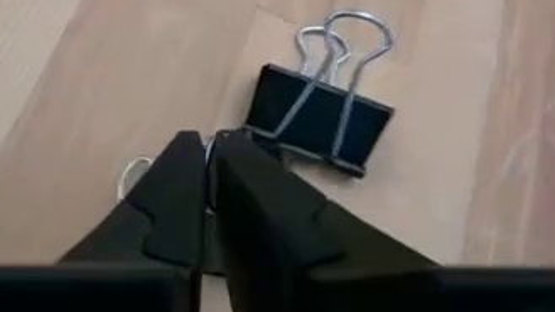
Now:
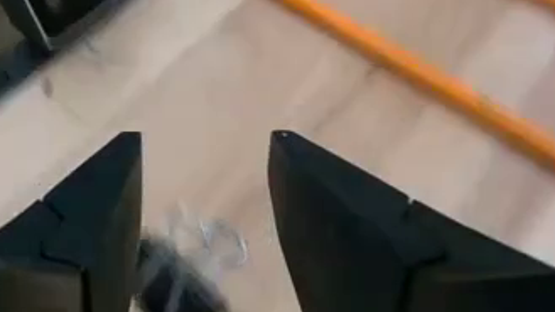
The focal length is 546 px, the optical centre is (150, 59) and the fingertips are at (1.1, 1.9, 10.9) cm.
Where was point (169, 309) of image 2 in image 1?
[339, 133]
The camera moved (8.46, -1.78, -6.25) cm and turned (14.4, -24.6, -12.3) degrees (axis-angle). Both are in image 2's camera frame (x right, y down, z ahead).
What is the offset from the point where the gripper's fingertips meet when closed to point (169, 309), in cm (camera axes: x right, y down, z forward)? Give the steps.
Match in image 1: (339, 133)
Lens distortion: small
With the camera's turn undone = (339, 133) rotated by (-14.4, 24.6, 12.3) degrees = (659, 420)
Disparity in x = 659 − 169 = 490 px
Pixels from centre = 659 − 150 = 509 px
Depth = (focal length × move right − pixels from centre × move ahead) ÷ disparity = (546 × 8.46 − 509 × (-6.25)) ÷ 490 = (4619.16 − (-3181.25)) ÷ 490 = 7800.41 ÷ 490 = 15.9 cm
Right of the camera = (x − centre x) × depth ÷ focal length = (169 − 150) × 15.9 ÷ 546 = 0.6 cm
Down from the camera = (y − centre y) × depth ÷ focal length = (309 − 59) × 15.9 ÷ 546 = 7.3 cm
Offset = (right, down, depth) − fingertips = (0.6, 7.3, 15.9) − (1.1, 1.9, 10.9) = (-0.5, 5.4, 5.0) cm
Is that point where the fingertips would close? no
